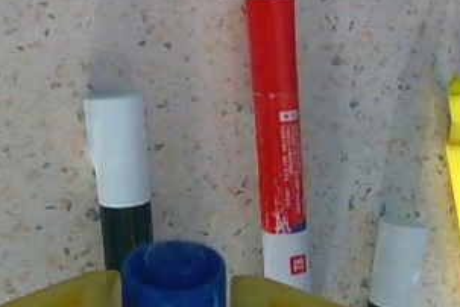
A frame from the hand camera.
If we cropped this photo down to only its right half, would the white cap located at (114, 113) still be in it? no
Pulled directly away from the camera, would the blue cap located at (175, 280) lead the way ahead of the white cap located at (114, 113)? no
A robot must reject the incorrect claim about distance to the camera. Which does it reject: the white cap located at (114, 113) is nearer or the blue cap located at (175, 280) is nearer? the white cap is nearer
